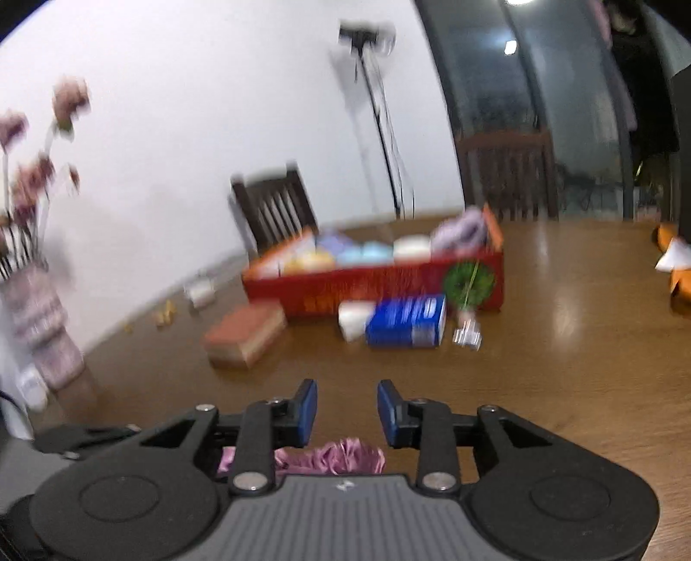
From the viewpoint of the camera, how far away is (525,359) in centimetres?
25.1

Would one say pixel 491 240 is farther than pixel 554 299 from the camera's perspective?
Yes

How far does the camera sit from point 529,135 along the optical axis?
0.943 metres

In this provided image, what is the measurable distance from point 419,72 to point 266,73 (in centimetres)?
99.4

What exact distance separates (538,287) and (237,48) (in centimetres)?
137.8

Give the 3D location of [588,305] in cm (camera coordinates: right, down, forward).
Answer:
(27.4, -0.7, 28.8)

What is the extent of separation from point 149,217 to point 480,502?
0.934 meters

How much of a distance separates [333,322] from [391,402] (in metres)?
0.296

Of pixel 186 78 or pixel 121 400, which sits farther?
pixel 186 78

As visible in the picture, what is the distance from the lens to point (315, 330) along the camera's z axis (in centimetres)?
39.7

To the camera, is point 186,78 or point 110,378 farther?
point 186,78

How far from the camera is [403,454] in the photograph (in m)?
0.203

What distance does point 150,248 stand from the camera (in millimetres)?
747

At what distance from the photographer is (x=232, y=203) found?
3.331 ft

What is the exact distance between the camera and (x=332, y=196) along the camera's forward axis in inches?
64.08

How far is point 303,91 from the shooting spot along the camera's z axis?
1.358 metres

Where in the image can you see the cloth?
(328, 460)

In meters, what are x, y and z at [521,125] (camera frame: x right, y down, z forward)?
(1.102, -1.174, 1.549)
